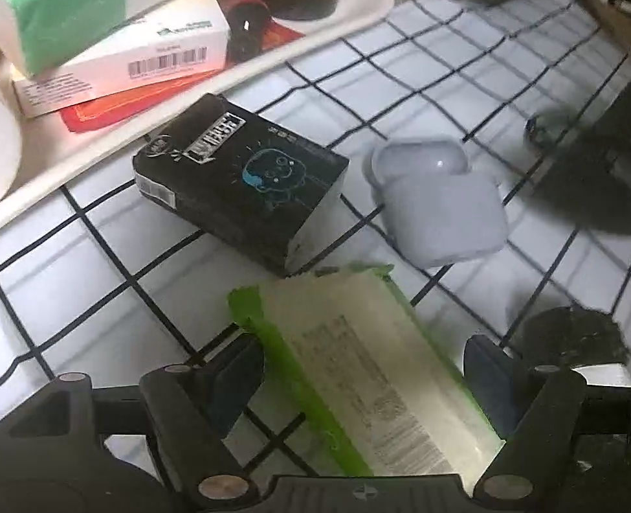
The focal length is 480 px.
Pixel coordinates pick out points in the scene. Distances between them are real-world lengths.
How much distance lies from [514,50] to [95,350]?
336 mm

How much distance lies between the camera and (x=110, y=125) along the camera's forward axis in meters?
0.207

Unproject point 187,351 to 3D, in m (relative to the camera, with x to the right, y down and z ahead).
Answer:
(-0.046, 0.034, 0.166)

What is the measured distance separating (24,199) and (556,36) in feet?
1.349

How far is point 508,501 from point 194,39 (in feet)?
0.748

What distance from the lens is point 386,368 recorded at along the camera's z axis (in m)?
0.154

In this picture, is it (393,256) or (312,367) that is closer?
(312,367)

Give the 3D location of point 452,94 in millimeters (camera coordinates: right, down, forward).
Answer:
(82, -98, 272)

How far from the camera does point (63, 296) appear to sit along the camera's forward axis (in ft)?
0.545

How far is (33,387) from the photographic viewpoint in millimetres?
146

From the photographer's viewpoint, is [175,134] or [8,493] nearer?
[8,493]

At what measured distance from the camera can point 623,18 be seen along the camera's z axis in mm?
384

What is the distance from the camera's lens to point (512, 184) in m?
0.241

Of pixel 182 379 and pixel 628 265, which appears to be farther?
pixel 628 265

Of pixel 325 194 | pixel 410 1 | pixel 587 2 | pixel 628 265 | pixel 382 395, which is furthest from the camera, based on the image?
pixel 587 2

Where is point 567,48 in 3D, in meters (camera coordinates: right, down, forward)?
(0.213, -0.177, 0.341)

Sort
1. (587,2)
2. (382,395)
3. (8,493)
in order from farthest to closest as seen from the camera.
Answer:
(587,2) → (382,395) → (8,493)

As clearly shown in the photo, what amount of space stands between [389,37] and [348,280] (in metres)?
0.199

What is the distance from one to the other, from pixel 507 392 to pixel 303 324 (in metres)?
0.075

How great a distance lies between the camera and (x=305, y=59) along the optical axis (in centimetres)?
26.4

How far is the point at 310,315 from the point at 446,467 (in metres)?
0.068

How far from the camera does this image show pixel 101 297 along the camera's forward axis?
16.9 centimetres

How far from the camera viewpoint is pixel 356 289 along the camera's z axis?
16.8cm
